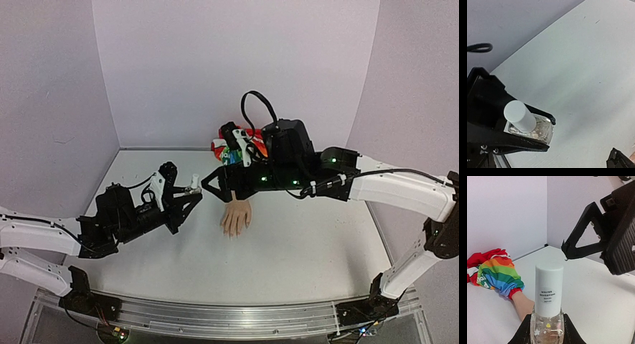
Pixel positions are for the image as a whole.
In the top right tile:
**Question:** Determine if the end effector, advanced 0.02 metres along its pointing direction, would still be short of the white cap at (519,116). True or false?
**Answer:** true

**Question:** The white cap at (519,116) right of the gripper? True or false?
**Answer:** false

